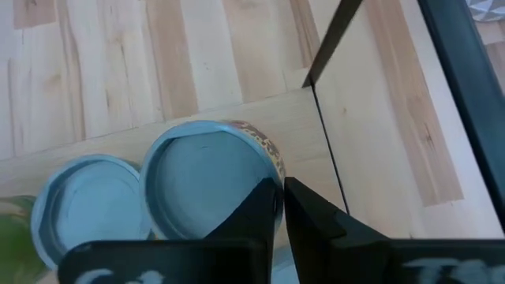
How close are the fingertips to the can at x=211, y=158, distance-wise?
It's 33 mm.
